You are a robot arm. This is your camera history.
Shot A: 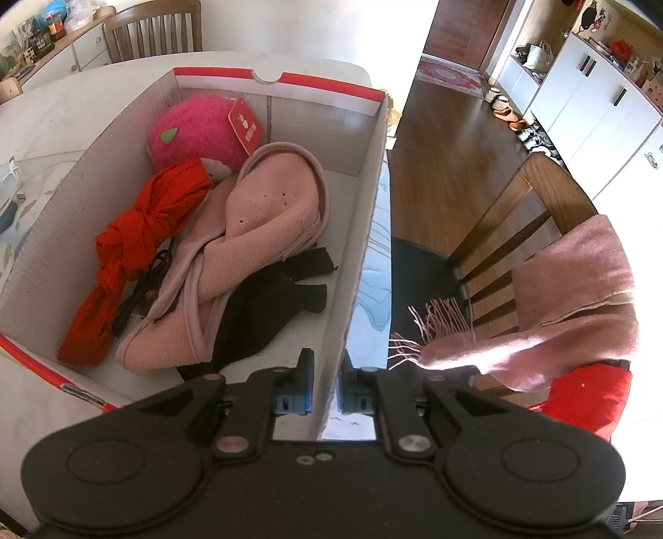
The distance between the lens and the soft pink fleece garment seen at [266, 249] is 20.2 centimetres.
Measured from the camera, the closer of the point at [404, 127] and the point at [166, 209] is the point at [166, 209].
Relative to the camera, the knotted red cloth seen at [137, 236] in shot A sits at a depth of 19.3 centimetres.
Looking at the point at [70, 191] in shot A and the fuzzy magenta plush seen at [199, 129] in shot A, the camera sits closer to the point at [70, 191] in shot A.
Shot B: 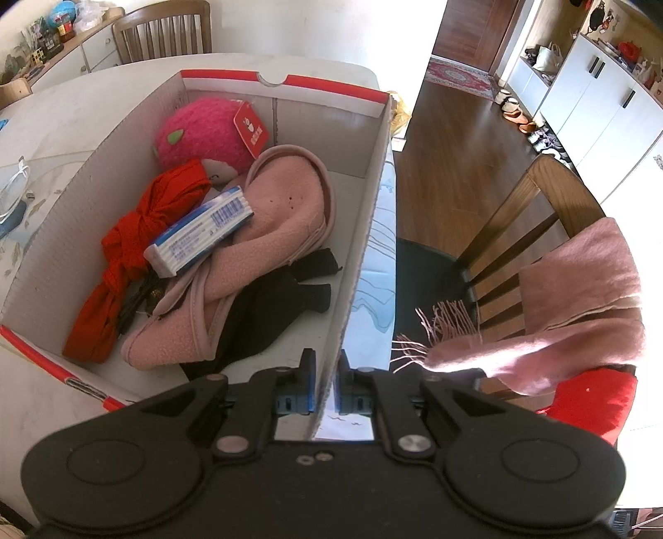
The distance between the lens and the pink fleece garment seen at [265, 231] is 22.5 centimetres.
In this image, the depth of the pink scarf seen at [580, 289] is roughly 32.3 centimetres.
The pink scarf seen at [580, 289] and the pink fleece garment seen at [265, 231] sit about 41.9 centimetres from each other.
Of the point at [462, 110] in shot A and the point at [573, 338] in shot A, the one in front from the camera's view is the point at [573, 338] in shot A.
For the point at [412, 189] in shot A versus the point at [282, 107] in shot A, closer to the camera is the point at [282, 107] in shot A.
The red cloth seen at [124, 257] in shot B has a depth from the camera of 19.8 centimetres.
